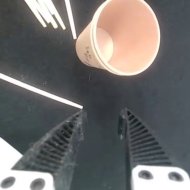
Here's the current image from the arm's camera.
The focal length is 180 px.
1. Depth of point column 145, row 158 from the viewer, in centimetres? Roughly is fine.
It's roughly 9 centimetres from the lens.
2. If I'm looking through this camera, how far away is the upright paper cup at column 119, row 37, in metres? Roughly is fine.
Close to 0.24 metres.
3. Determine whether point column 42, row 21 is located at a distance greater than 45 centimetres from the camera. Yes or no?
no
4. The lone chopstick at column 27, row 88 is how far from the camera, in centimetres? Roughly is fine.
The depth is 23 centimetres.
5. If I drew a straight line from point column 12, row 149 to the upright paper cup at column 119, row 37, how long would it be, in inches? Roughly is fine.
I'd say 8 inches.
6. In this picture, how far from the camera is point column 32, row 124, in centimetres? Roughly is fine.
I'd say 24 centimetres.
